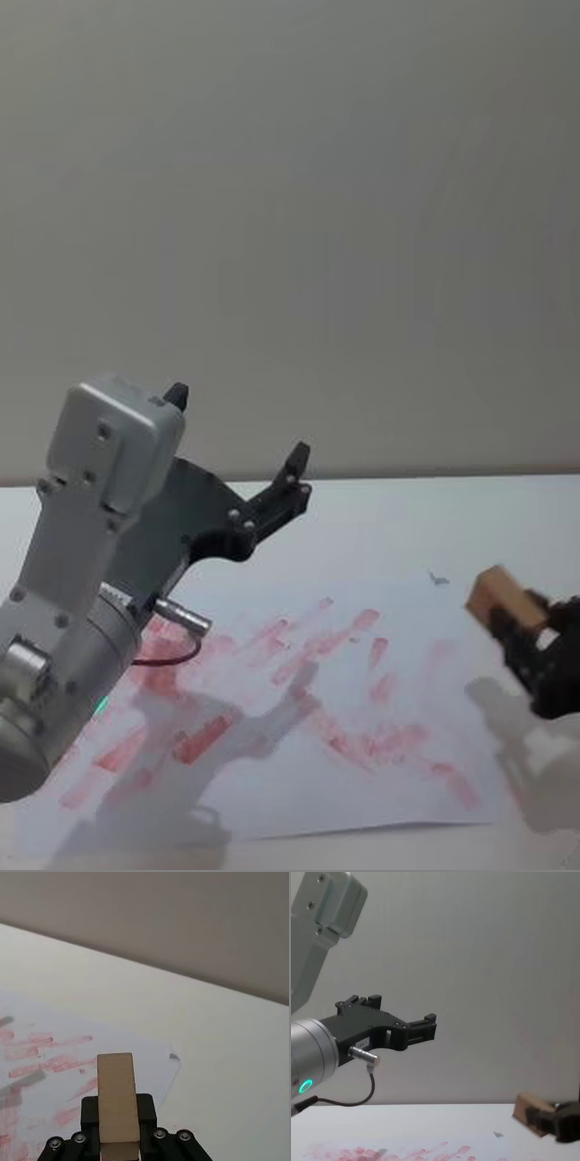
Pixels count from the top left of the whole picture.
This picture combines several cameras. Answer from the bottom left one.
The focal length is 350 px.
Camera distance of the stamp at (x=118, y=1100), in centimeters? I'd estimate 16.2 centimeters.
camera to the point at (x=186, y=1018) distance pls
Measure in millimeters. It's 366 millimeters away.
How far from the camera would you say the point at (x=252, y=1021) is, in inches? Its depth is about 14.1 inches.
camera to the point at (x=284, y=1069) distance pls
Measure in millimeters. 317 millimeters or so.
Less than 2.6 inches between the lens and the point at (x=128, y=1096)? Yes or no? no
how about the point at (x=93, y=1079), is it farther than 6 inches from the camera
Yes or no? yes
